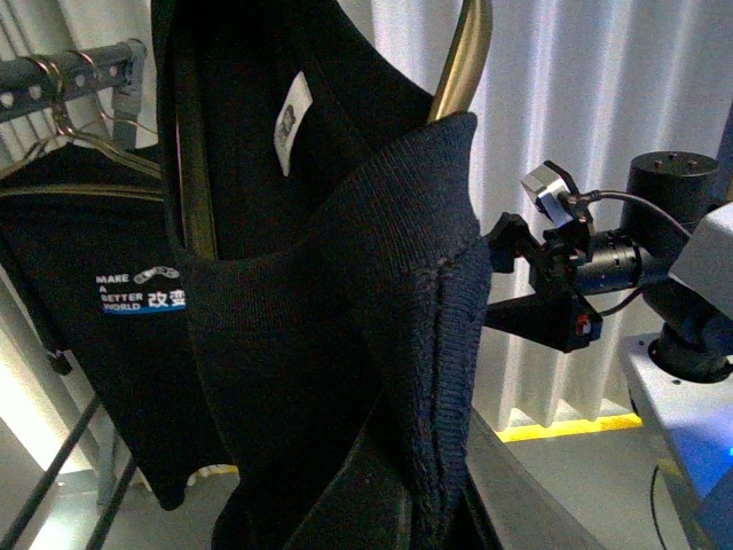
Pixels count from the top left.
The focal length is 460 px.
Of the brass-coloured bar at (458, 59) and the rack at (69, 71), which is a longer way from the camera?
the rack
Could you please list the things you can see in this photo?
I can see dark garments, gold-coloured hangers, a metal rail, a robot arm, a pale ridged backdrop and a grey floor.
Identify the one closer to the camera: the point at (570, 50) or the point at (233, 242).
the point at (233, 242)
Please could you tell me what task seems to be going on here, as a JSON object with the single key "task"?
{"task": "handling clothes on hangers beside a clothes rail"}
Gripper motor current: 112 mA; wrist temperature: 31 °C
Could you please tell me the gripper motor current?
The gripper motor current is 112 mA.
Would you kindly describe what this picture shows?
A dark knitted garment fills the foreground, with a printed black garment hanging from a rail on the left and a black and silver robot arm in front of a pale ridged backdrop on the right.
